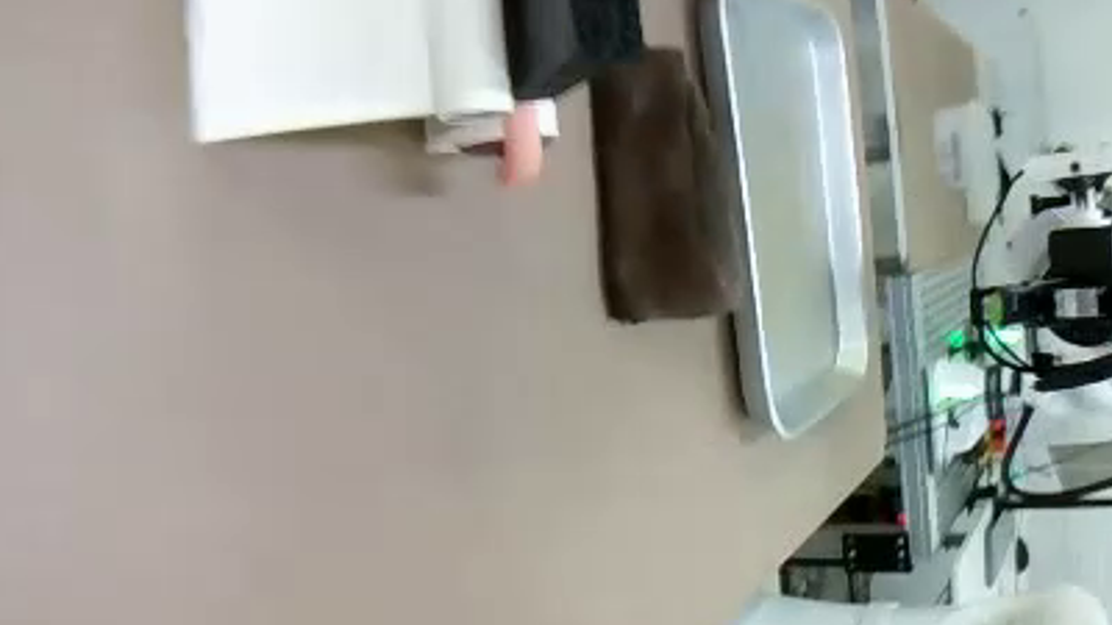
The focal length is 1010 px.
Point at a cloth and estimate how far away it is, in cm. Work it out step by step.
Pixel: (663, 179)
Edge pixels: (649, 48), (670, 319)
Size in pixels = √((670 - 649)² + (319 - 48)²) = 272 px
Real size ≈ 16.4 cm
Distance = focal length × real size / size in pixels = 1010 × 16.4 / 272 = 60.9 cm
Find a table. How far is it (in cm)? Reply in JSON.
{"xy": [87, 431], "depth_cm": 27.4}
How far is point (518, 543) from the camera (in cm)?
48.3
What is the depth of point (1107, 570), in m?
3.643
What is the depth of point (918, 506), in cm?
212.4
